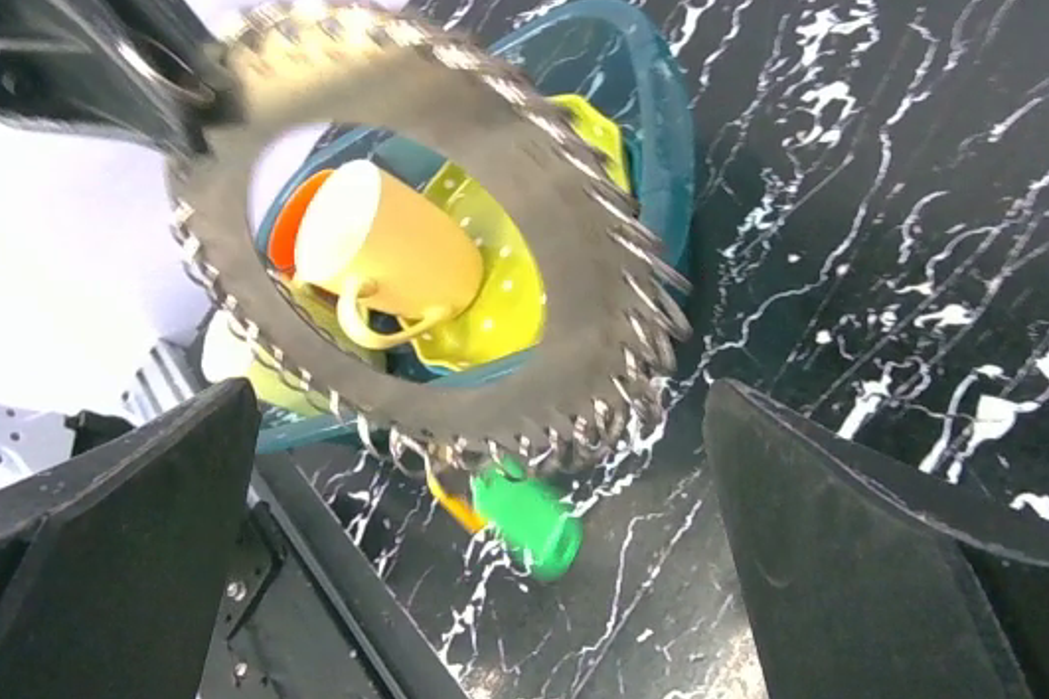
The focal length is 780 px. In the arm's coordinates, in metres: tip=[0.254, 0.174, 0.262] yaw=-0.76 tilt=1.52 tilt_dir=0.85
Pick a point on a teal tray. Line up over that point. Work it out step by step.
Teal tray: at (595, 48)
Spot straight below the gripper: (879, 624)
Gap right in the image ≈ -0.055 m
Gap up in the image ≈ 0.345 m
Image right, in the arm's axes = (cos(yaw), sin(yaw)) = (cos(-0.76), sin(-0.76)) = (0.725, -0.689)
Image up, in the arm's axes = (-sin(yaw), cos(yaw)) = (0.689, 0.725)
Move = gap right · image right + gap up · image up = -0.055 · (0.725, -0.689) + 0.345 · (0.689, 0.725) = (0.198, 0.288) m
Target = tip + move = (0.254, 0.174) + (0.198, 0.288) = (0.452, 0.462) m
Length of the move = √(0.198² + 0.288²) = 0.349 m
Already lined up (within 0.02 m)? 0.349 ≥ 0.02, so no
